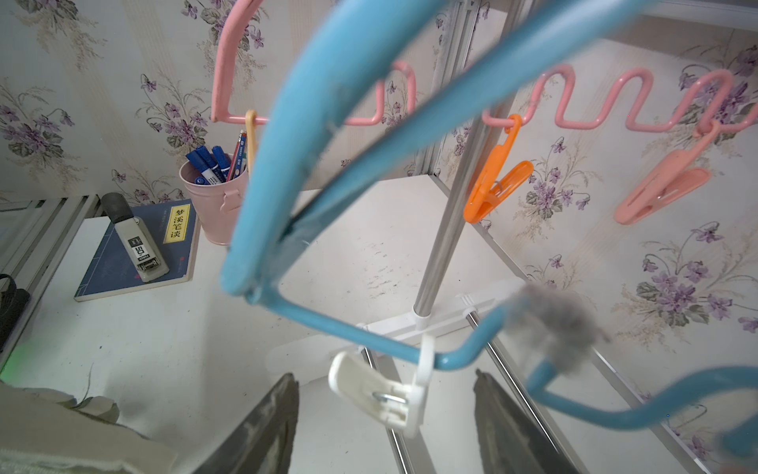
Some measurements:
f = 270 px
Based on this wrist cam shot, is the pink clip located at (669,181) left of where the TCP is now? No
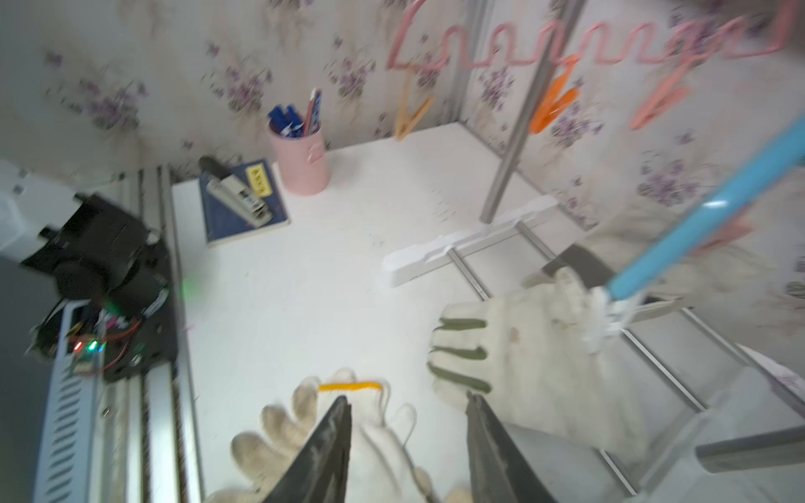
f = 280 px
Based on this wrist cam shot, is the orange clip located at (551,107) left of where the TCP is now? No
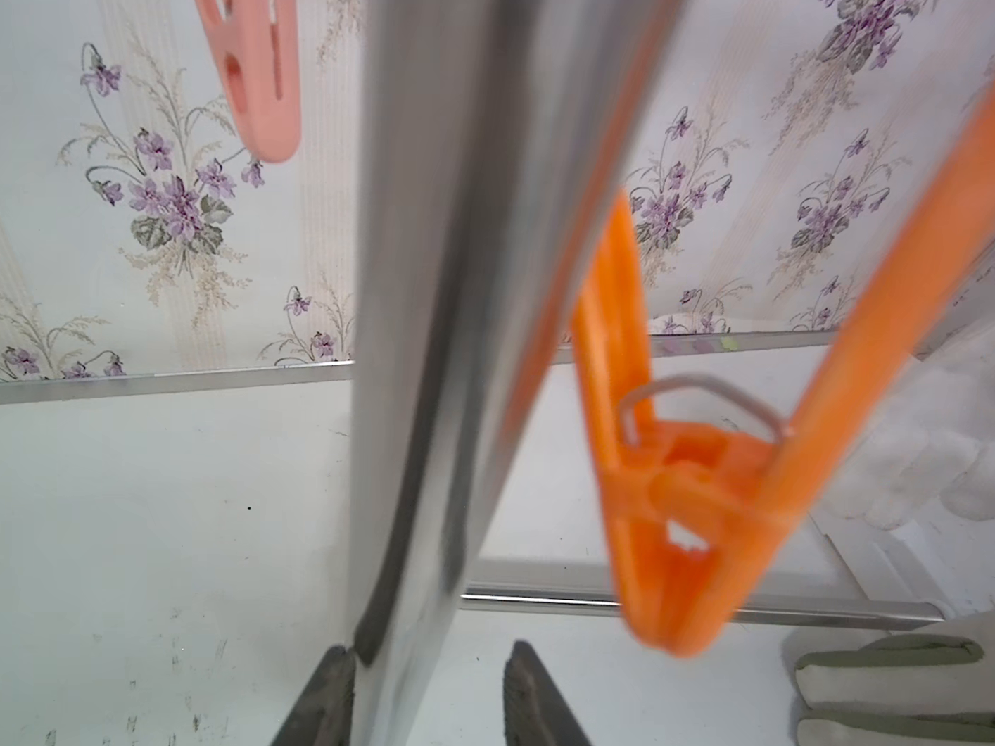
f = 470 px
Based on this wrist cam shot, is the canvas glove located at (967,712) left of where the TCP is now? No
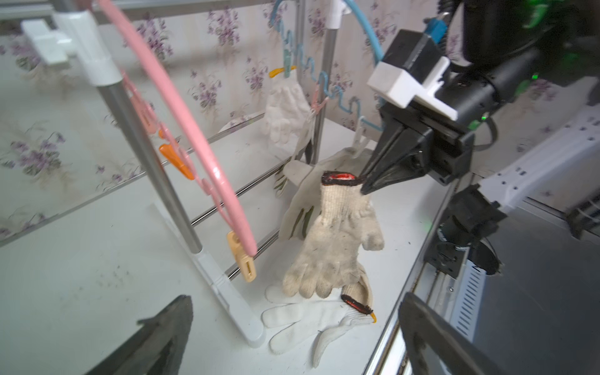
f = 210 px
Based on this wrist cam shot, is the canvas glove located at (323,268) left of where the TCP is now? No
